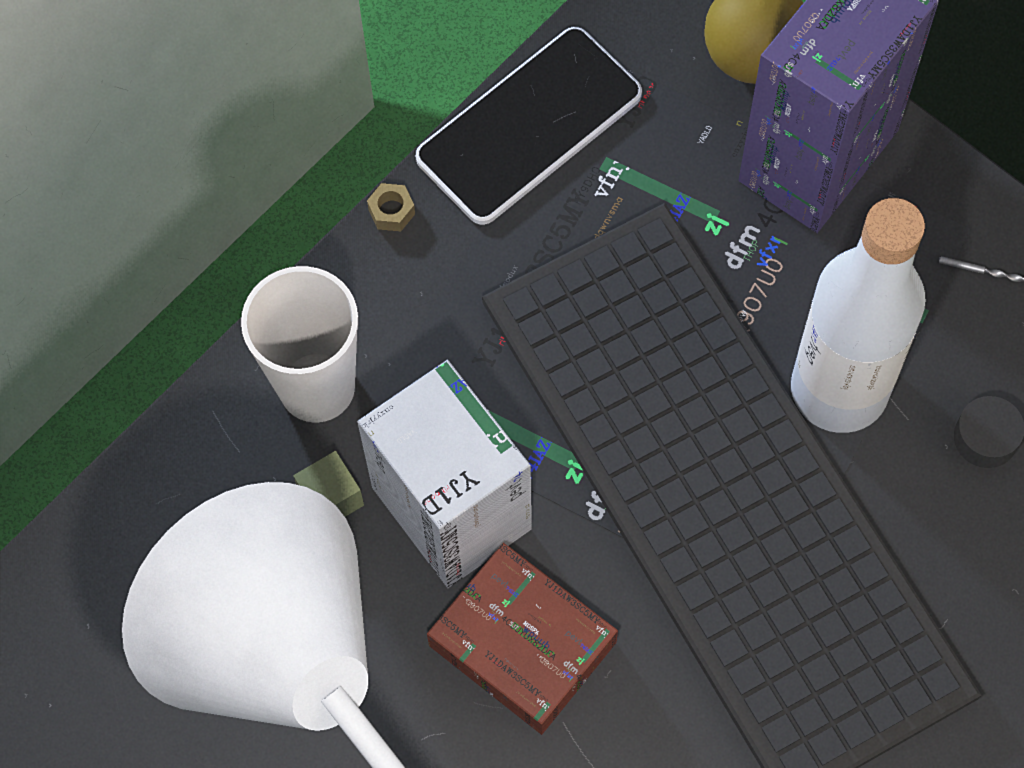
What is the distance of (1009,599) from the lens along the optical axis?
52.29 inches

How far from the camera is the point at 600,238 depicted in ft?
4.59

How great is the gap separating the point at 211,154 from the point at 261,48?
0.388 ft

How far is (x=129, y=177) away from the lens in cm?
194.5

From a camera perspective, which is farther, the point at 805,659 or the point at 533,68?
the point at 533,68

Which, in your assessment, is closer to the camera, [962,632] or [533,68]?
[962,632]

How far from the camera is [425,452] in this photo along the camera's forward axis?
1.24m

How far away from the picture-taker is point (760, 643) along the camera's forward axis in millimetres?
1303

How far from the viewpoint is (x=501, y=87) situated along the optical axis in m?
1.45

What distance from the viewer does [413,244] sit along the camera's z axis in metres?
1.42

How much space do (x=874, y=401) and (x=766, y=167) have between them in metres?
0.17

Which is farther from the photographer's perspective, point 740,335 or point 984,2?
point 984,2

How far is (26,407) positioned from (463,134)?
0.80 metres

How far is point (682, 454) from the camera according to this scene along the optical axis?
1.34m

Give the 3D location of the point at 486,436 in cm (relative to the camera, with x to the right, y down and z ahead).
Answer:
(-1.4, 2.9, 124.4)

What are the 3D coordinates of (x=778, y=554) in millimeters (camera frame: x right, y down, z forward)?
(156, 100, 1322)

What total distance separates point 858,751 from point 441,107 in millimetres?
1123

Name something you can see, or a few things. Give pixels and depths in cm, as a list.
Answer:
- cube (332, 483): 132.9 cm
- nut (391, 195): 142.0 cm
